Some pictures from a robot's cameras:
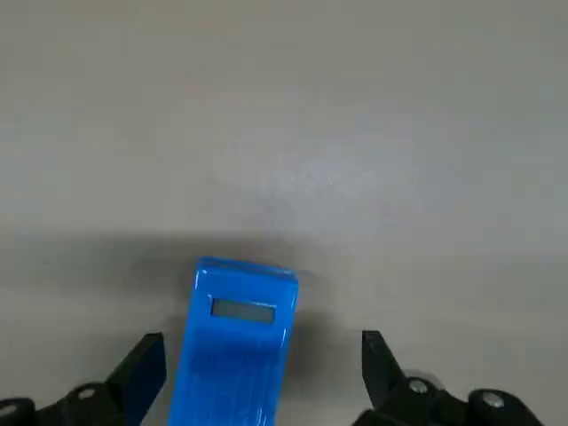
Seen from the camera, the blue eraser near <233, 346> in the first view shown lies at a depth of 0.167 m.
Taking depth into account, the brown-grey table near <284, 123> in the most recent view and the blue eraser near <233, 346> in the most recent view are 0.124 m apart.
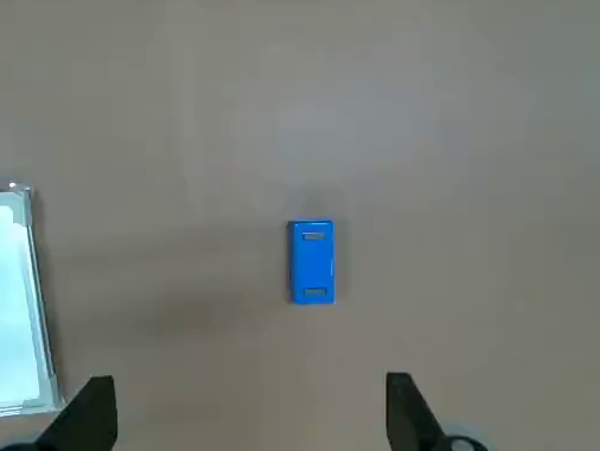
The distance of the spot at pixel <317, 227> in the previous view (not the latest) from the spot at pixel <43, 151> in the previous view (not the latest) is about 0.161 m.
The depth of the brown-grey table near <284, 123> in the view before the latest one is 0.199 m.
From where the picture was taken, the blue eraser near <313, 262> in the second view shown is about 0.593 m away.
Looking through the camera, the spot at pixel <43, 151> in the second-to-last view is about 0.191 m away.
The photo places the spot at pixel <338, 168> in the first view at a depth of 0.201 m.
